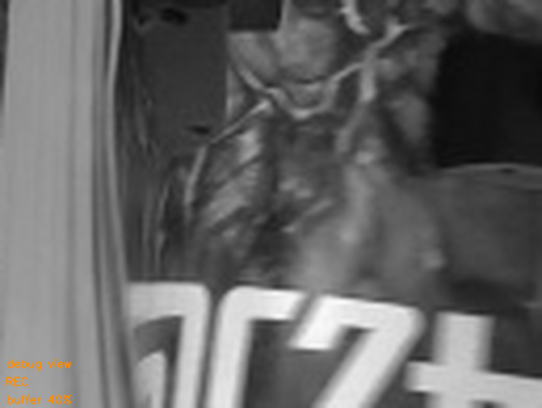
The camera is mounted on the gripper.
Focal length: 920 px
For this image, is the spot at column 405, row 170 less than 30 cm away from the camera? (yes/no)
Yes.

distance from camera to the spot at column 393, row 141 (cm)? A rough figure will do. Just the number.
15

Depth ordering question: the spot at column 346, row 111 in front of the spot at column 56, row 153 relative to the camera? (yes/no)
No.

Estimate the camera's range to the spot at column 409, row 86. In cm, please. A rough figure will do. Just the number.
15

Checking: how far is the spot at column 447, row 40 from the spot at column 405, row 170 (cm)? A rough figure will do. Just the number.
2

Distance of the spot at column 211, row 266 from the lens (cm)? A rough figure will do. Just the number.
15

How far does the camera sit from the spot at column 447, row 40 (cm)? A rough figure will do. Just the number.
16

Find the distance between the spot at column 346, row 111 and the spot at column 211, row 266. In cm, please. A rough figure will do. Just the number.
3

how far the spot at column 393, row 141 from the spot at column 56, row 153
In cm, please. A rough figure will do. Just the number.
10

